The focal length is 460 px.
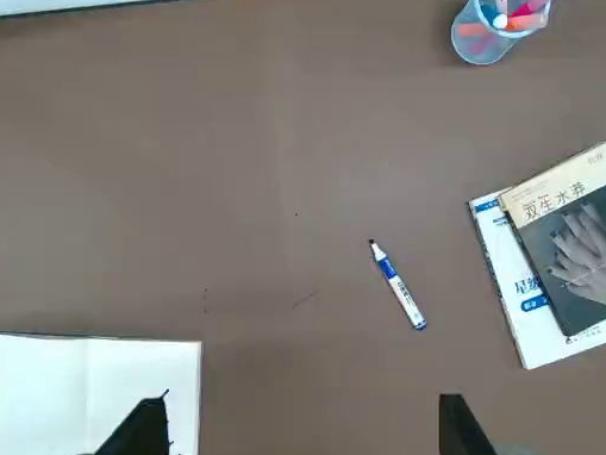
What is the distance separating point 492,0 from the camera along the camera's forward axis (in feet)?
1.806

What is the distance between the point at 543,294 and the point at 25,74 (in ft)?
2.470

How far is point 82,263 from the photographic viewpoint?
2.069 feet

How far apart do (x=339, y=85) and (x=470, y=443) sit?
573 mm

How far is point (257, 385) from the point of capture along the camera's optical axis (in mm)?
616

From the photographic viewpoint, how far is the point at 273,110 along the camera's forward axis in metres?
0.626

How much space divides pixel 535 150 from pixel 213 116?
0.437 metres

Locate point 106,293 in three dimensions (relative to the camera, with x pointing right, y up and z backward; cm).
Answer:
(-26.1, -8.8, -62.8)

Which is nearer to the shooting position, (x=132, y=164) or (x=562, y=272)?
(x=562, y=272)

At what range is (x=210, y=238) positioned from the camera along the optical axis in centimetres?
62.4

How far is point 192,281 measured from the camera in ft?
2.045

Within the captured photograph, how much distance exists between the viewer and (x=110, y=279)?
62.8 centimetres

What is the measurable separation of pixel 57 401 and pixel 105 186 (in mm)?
290

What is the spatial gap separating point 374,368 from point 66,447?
41.8cm

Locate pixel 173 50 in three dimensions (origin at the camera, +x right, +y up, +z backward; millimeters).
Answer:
(-174, 238, -634)

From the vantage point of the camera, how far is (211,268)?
62.3 cm

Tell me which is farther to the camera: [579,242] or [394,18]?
[394,18]

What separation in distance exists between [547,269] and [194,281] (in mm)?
465

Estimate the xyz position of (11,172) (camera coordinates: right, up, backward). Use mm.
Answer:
(-388, 74, -638)

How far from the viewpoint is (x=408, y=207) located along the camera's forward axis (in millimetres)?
613
